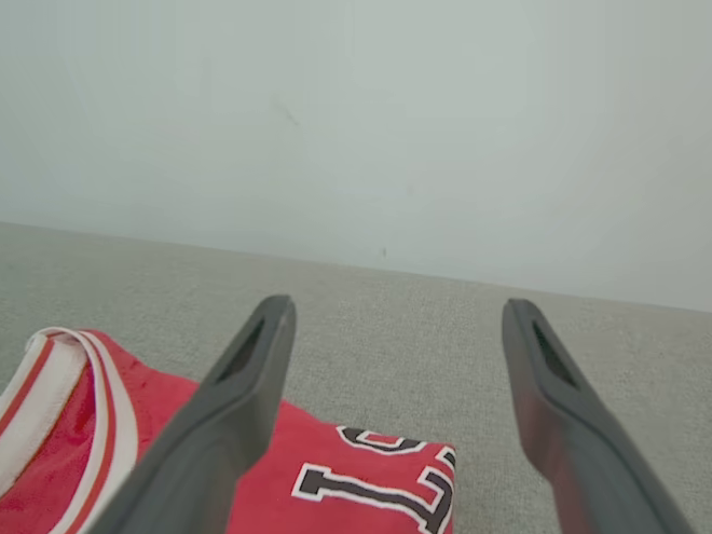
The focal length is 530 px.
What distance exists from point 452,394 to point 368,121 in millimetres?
436

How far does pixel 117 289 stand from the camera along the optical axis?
42.8 centimetres

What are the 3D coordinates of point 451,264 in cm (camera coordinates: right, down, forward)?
(12.9, -0.3, 71.4)

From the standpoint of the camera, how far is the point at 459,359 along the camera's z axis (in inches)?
13.01

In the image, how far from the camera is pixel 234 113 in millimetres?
694

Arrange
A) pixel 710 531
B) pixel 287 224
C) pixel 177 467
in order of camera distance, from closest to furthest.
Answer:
pixel 177 467 → pixel 710 531 → pixel 287 224

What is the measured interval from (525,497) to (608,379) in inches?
4.60

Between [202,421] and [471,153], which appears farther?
[471,153]

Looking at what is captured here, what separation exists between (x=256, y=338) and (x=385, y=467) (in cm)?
13.0

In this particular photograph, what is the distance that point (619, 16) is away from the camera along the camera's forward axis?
526mm

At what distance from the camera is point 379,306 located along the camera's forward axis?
0.389m

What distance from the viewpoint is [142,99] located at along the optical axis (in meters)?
0.718

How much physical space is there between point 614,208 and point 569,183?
6.4cm

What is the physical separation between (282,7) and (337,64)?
3.54 inches

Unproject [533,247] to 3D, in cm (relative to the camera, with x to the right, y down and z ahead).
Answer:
(23.0, -2.5, 67.5)

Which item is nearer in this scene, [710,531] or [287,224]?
[710,531]

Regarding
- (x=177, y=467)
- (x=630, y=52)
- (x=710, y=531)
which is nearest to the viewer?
(x=177, y=467)

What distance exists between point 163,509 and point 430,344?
0.287m

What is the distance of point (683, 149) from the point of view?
570 millimetres

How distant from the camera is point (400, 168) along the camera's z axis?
0.671 m

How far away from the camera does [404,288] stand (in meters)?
0.412

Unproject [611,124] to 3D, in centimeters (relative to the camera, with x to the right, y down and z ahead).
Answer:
(29.2, -16.4, 57.9)

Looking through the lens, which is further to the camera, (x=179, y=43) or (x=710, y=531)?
(x=179, y=43)
